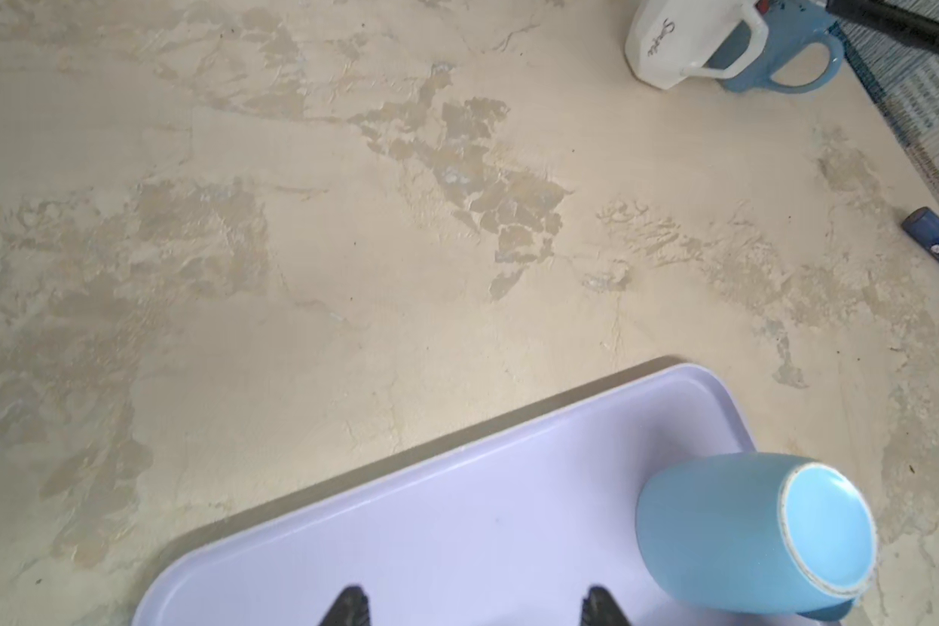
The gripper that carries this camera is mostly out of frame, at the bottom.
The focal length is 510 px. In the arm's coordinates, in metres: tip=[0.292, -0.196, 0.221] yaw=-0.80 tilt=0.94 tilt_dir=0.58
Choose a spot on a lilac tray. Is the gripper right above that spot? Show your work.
Lilac tray: at (476, 542)
Spot straight below the gripper: (376, 601)
Gap right in the picture ≈ 0.054 m
Gap up in the picture ≈ 0.028 m
Picture right, in the arm's axes = (cos(yaw), sin(yaw)) = (cos(-0.80), sin(-0.80)) = (0.697, -0.717)
Picture up, in the arm's axes = (-sin(yaw), cos(yaw)) = (0.717, 0.697)
Move = gap right × picture right + gap up × picture up = 0.054 × (0.697, -0.717) + 0.028 × (0.717, 0.697) = (0.058, -0.019) m
Goal = tip + move = (0.292, -0.196) + (0.058, -0.019) = (0.350, -0.215) m
Length of the move = √(0.058² + (-0.019)²) = 0.061 m
Lined up (within 0.02 m)? 0.061 ≥ 0.02, so no
